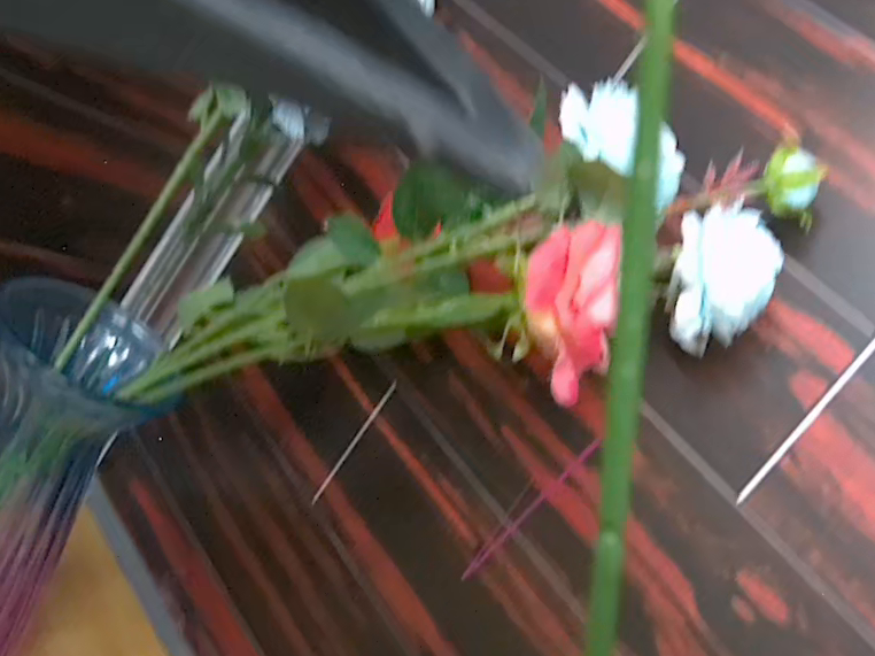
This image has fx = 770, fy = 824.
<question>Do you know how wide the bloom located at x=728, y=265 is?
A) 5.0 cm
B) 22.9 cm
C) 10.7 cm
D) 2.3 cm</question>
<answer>A</answer>
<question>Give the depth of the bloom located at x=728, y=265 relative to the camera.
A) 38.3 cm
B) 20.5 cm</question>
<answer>A</answer>
